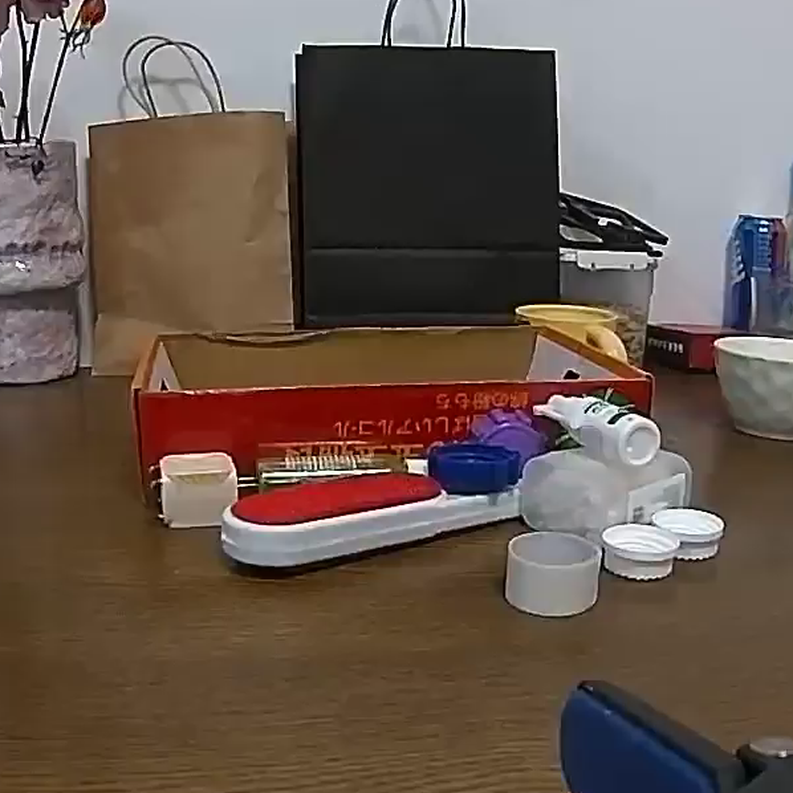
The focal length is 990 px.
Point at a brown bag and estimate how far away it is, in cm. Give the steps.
Pixel: (190, 198)
Edge pixels: (89, 205), (288, 200)
Apparent size = √((288 - 89)² + (205 - 200)²) = 199 px
Actual size ≈ 20.9 cm
Distance = focal length × actual size / apparent size = 990 × 20.9 / 199 = 104.0 cm
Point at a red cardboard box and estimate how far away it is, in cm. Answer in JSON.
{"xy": [411, 390], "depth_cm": 59.6}
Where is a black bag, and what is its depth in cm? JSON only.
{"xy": [426, 150], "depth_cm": 91.2}
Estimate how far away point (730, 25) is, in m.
0.964
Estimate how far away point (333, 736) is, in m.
0.355
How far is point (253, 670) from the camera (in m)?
0.407
